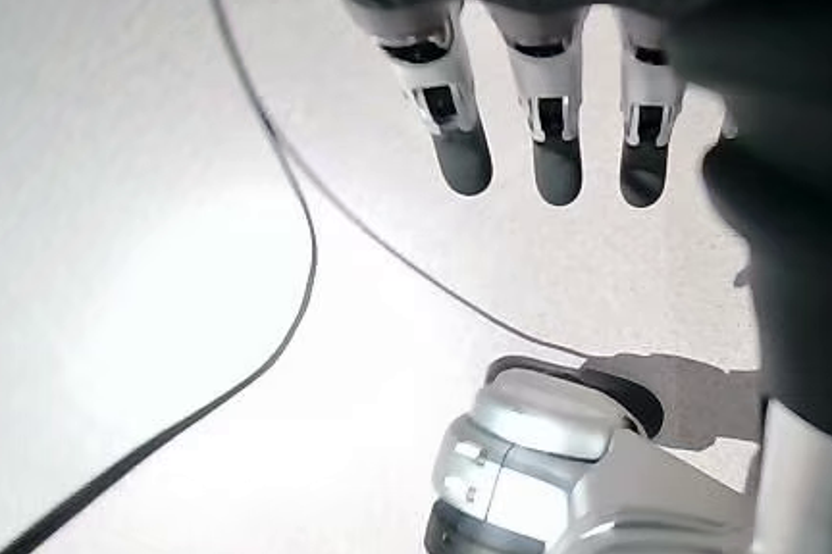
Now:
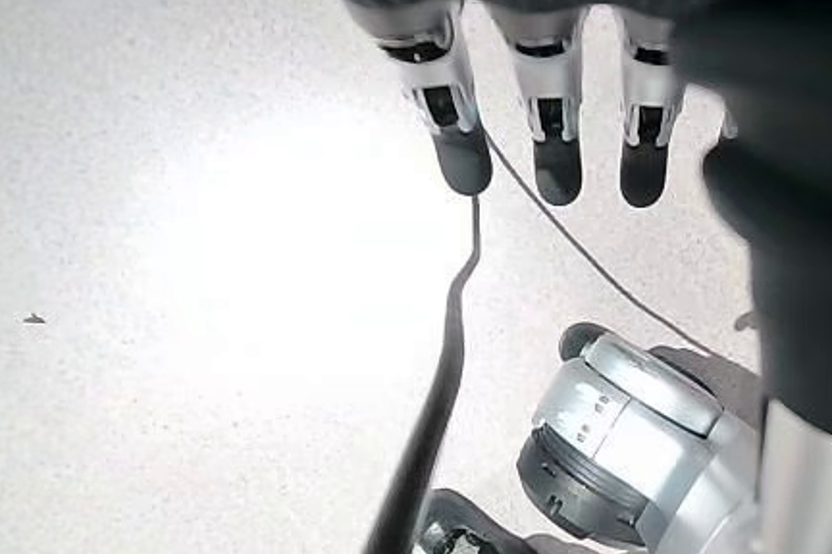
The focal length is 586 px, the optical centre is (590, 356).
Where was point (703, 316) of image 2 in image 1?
[623, 322]
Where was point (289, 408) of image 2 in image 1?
[227, 521]
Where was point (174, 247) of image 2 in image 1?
[68, 387]
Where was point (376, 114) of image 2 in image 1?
[243, 203]
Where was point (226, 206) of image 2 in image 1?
[112, 333]
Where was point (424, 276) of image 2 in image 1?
[332, 352]
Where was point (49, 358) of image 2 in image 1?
out of view
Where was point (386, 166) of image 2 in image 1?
[266, 252]
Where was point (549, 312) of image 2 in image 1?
[470, 356]
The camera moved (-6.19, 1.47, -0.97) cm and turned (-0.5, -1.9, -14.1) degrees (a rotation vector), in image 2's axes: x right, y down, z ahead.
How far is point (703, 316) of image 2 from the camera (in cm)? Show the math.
Same point in image 1: (623, 322)
Lens distortion: small
Corrected for the turn = (623, 322) rotated by (0.5, 1.9, 14.1) degrees = (650, 328)
Shift in x = 650 - 703 = -53 px
Pixels from centre = 650 - 590 = 60 px
Depth = (focal length × move right - pixels from centre × move ahead) / shift = (586 × (-6.19) - 60 × (-0.97)) / (-53) = (-3627.34 - (-58.2)) / (-53) = -3569.14 / (-53) = 67.3 cm
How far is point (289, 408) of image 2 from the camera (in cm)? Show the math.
Same point in image 1: (227, 521)
Lens distortion: small
Corrected for the turn = (227, 521) rotated by (0.5, 1.9, 14.1) degrees = (226, 423)
Shift in x = 226 - 289 = -63 px
Pixels from centre = 226 - 590 = -364 px
Depth = (focal length × move right - pixels from centre × move ahead) / shift = (586 × (-6.19) - (-364) × (-0.97)) / (-63) = (-3627.34 - 353.08) / (-63) = -3980.42 / (-63) = 63.2 cm
